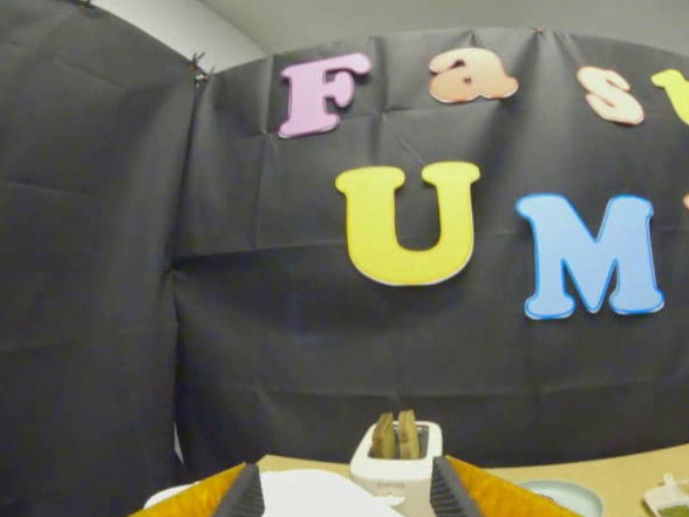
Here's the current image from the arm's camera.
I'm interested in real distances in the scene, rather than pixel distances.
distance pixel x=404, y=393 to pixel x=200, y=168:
981 millimetres
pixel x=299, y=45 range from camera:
2701 millimetres
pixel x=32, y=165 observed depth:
612 millimetres
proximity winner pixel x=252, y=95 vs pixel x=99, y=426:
Pixel x=99, y=426
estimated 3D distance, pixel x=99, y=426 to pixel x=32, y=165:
713 millimetres
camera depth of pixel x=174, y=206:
1064 millimetres
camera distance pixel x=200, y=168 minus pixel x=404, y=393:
343 millimetres
